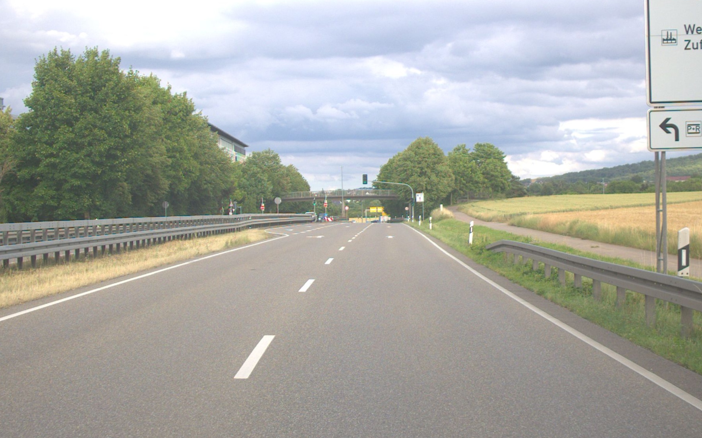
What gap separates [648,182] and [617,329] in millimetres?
3899

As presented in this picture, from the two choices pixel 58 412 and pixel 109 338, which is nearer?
pixel 58 412

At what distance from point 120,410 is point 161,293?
12611 mm

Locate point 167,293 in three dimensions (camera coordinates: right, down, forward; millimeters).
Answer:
(-3059, 1236, 22495)

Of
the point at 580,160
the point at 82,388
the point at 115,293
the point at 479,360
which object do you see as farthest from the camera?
the point at 115,293

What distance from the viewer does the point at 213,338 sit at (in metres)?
15.2

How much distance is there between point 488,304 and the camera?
20203mm

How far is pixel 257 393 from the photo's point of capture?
10.8 m

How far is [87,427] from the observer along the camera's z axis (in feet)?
29.7

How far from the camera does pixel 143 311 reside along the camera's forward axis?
733 inches

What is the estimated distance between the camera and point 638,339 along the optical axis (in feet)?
50.6

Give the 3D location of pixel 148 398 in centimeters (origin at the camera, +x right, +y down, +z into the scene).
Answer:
(-159, 141, 1062)

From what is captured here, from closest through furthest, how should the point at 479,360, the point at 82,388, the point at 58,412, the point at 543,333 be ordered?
the point at 58,412
the point at 82,388
the point at 479,360
the point at 543,333

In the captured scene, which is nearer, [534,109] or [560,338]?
[560,338]

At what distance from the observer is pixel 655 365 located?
1269 centimetres

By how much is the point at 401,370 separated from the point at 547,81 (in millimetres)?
8571

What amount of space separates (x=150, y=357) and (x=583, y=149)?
344 inches

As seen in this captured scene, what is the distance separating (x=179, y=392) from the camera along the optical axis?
35.7 feet

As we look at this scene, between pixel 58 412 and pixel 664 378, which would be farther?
pixel 664 378

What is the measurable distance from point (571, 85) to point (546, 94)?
405mm

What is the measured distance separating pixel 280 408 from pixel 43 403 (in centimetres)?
183

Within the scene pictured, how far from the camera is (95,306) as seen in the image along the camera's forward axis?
19.5 metres

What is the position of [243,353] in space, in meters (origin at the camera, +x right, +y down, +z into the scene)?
(-1.08, 1.35, 13.62)
